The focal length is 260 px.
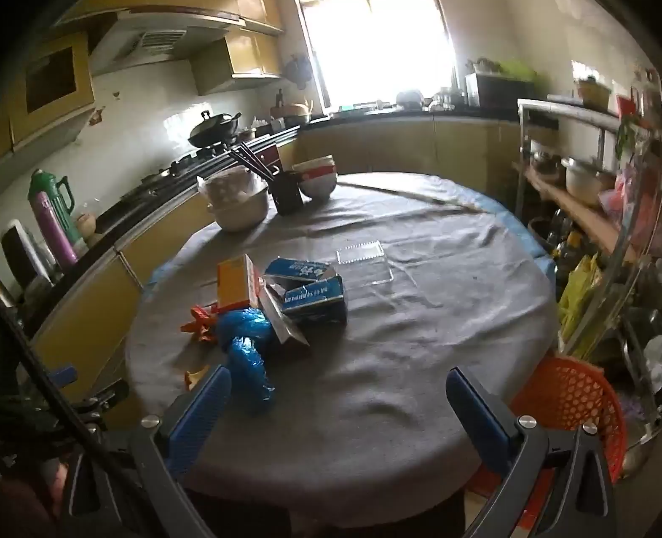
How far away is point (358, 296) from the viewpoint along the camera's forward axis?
1.279ft

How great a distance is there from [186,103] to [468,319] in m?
1.874

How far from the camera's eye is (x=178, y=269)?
61.0 cm

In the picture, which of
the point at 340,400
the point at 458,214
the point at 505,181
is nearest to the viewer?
the point at 340,400

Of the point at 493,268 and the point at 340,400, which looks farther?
the point at 493,268

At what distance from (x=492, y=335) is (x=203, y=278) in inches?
22.28

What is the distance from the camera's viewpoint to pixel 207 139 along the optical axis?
1116mm

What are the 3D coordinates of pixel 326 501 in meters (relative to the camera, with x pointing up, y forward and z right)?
(-0.195, 0.152, -0.005)

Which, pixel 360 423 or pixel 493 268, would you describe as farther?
pixel 493 268

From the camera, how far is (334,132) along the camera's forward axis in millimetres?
1541

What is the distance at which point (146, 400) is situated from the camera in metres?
0.263

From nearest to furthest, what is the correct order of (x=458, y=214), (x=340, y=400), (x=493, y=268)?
(x=340, y=400), (x=493, y=268), (x=458, y=214)

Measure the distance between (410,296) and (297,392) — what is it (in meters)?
0.210

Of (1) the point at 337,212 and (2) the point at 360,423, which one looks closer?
(2) the point at 360,423

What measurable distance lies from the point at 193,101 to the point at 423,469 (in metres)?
2.009

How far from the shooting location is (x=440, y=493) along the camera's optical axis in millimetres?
139

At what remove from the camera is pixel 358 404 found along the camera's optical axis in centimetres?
23.6

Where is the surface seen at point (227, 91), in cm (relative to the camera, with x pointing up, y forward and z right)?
(137.8, 152.2, -79.1)

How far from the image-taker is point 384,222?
24.10 inches

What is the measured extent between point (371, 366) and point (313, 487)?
0.487 ft

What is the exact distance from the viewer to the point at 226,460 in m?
0.193

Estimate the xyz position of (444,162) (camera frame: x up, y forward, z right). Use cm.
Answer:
(66.7, 138.7, 68.6)

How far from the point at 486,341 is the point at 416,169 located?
1.443 m
